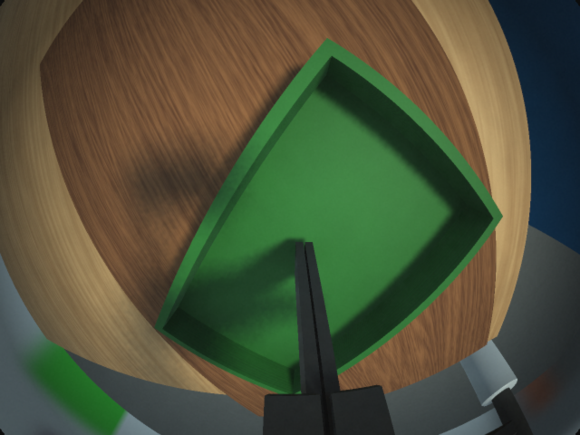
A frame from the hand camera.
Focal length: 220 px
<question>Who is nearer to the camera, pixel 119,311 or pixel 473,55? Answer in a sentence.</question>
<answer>That would be pixel 473,55.</answer>
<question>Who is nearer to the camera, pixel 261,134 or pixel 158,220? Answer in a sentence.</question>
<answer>That would be pixel 261,134.</answer>
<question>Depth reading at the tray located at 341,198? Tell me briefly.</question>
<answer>Close to 0.121 m.</answer>
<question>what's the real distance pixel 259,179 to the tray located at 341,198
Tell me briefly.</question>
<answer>Somewhere around 0.046 m.</answer>
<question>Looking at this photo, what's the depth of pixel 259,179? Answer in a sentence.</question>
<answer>It's roughly 0.122 m from the lens.</answer>
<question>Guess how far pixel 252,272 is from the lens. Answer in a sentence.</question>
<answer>It's 0.141 m away.</answer>
